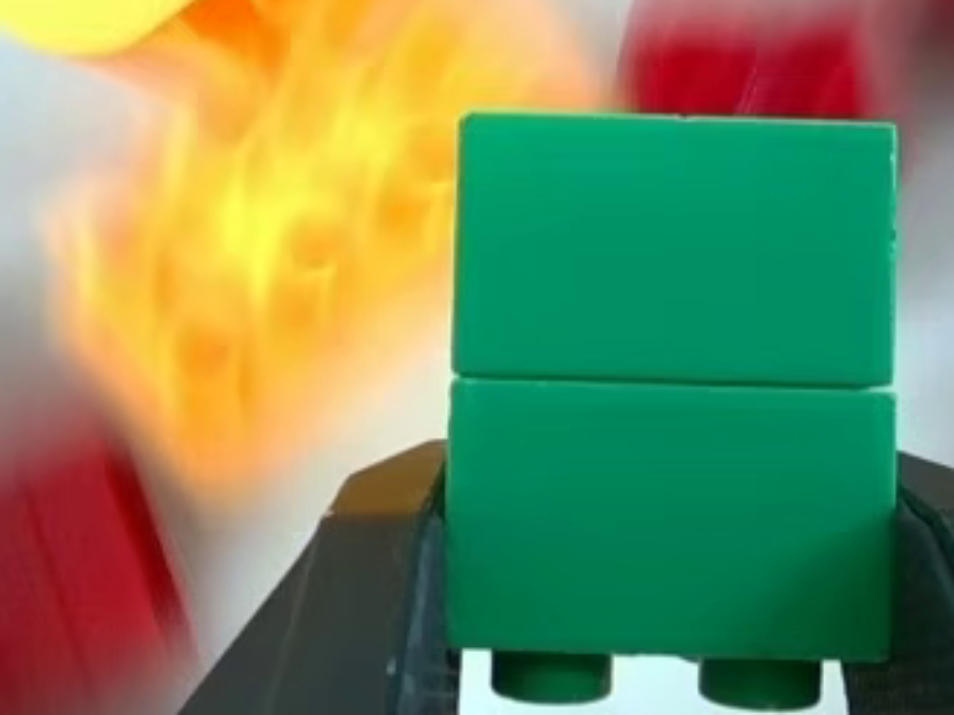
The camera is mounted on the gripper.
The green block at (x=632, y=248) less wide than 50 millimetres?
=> Yep.
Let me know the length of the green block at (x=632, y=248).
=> 32 millimetres.
